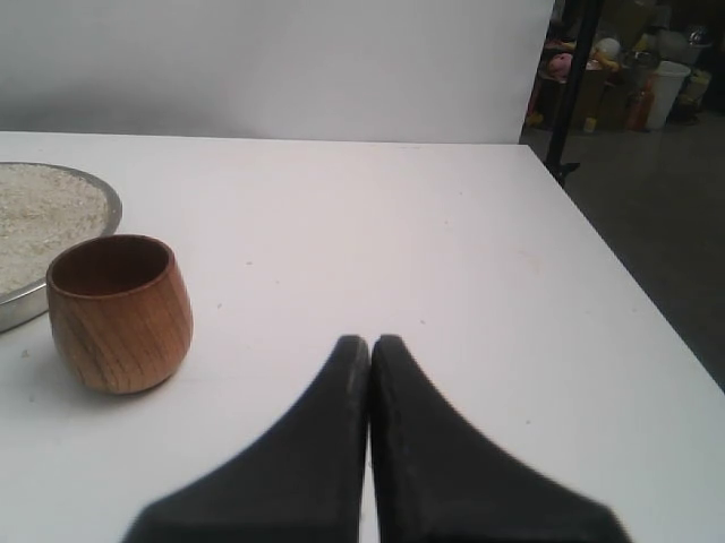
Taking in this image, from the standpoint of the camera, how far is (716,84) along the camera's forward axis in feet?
12.68

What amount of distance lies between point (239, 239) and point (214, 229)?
2.9cm

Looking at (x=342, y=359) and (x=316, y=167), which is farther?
(x=316, y=167)

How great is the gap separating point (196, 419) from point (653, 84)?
3.71 meters

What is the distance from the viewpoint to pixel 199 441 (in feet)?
1.03

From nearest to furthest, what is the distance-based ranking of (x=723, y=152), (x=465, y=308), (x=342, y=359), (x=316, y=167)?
(x=342, y=359), (x=465, y=308), (x=316, y=167), (x=723, y=152)

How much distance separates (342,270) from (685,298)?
5.990 feet

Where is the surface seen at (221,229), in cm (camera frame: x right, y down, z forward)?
(-12.7, -1.8, 50.7)

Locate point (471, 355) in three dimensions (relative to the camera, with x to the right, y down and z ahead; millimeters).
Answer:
(76, 74, 386)

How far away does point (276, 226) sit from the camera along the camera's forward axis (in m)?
0.52

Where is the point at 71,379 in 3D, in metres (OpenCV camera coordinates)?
(-0.178, 0.081, 0.347)

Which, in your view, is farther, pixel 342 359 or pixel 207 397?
pixel 207 397

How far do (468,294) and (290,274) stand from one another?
14.4 cm

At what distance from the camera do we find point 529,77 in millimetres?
684

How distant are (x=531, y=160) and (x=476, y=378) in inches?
15.50

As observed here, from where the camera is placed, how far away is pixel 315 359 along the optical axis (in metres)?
0.37

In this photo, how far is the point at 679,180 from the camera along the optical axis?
2736 millimetres

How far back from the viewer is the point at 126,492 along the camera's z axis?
28.6cm

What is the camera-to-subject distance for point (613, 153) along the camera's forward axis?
2.99 metres

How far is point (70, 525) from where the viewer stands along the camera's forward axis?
0.27 metres

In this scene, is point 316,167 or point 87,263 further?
point 316,167

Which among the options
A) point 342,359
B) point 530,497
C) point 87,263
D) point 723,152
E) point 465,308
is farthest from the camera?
point 723,152

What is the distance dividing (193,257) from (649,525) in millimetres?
365
